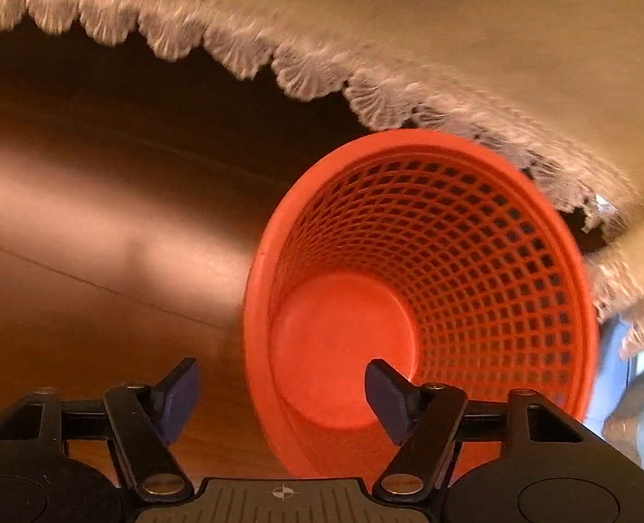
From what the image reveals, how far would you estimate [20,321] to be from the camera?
0.760ft

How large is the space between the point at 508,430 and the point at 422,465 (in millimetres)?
24

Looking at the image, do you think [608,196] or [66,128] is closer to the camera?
[608,196]

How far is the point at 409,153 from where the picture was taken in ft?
0.50

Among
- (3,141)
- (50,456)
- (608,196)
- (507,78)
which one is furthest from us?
(3,141)

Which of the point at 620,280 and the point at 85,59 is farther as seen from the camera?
the point at 85,59

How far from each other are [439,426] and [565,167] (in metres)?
0.19

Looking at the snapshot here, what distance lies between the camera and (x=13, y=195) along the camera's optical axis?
0.23 metres

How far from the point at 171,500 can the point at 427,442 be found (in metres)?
0.05

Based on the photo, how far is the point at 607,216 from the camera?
0.685 ft

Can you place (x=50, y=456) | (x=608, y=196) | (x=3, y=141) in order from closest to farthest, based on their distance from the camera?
(x=50, y=456), (x=608, y=196), (x=3, y=141)

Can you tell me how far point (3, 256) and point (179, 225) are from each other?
14.3 centimetres

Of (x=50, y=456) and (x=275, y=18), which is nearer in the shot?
(x=50, y=456)

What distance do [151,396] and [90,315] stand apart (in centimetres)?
20.0

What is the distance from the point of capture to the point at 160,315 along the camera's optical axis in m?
0.26

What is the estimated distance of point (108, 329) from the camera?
0.25 meters

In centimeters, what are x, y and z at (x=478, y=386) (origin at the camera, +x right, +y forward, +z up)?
(9.1, 21.2, -7.0)

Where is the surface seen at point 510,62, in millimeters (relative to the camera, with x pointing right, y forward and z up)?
(88, 154, 91)

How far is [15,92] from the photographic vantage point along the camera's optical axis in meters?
0.24

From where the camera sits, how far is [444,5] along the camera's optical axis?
0.14 m

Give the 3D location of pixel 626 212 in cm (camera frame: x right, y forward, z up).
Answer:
(19.2, 20.0, 3.3)

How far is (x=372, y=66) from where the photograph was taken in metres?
0.18

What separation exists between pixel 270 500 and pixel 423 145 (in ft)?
0.44
